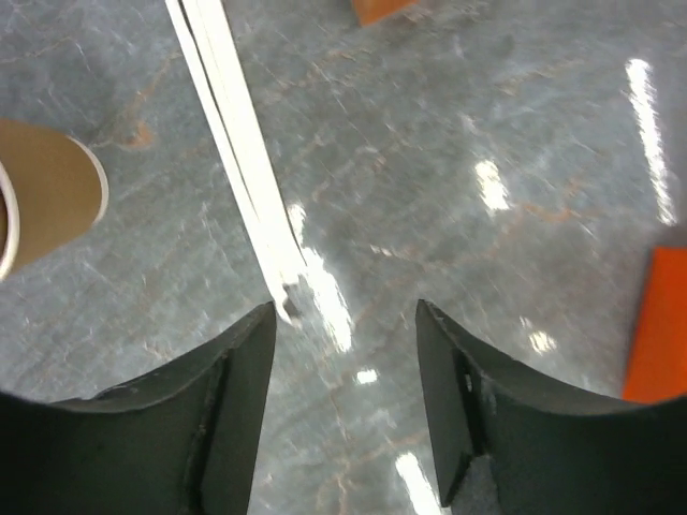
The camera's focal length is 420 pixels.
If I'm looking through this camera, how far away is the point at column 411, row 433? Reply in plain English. Estimated at 11.7 inches.
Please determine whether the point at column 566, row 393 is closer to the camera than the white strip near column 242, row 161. yes
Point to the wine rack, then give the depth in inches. I can't spot any wine rack.
